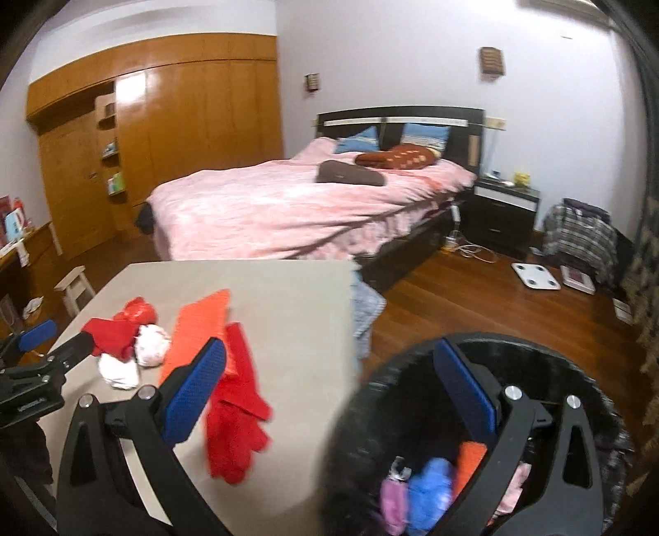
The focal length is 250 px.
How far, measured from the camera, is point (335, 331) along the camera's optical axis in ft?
1.057

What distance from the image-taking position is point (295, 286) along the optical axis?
0.417m

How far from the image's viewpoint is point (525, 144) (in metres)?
1.308

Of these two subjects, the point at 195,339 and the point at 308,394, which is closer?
the point at 308,394

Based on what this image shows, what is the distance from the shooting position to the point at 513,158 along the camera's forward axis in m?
1.434

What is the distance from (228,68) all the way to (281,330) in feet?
11.914

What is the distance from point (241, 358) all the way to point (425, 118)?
2.263 metres

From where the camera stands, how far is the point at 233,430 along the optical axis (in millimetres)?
182

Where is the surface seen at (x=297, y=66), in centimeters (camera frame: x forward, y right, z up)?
(254.6, -43.3, 273.9)

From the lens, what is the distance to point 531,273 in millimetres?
1237

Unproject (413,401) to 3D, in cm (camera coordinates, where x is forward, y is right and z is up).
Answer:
(24.4, 9.3, -14.5)

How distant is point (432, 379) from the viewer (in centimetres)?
25.7

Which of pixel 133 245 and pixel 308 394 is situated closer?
pixel 308 394

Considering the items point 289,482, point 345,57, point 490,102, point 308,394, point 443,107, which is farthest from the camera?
point 345,57

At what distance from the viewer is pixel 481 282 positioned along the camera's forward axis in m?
1.238

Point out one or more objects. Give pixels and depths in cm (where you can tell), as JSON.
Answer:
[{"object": "pink scrap", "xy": [393, 495]}, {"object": "red glove", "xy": [237, 421], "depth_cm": 19.0}]

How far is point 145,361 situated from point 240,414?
0.503ft

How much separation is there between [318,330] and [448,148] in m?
1.979
